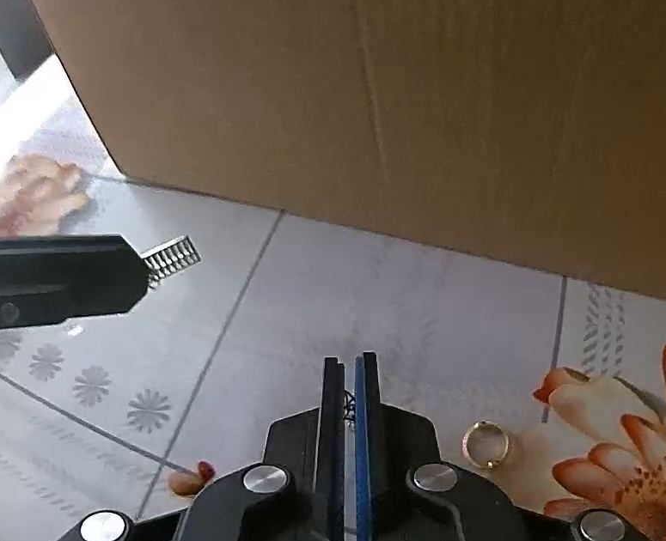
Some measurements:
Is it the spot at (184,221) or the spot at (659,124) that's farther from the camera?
the spot at (184,221)
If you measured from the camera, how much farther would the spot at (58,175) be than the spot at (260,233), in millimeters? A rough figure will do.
about 41 mm
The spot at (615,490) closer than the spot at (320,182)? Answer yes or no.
yes
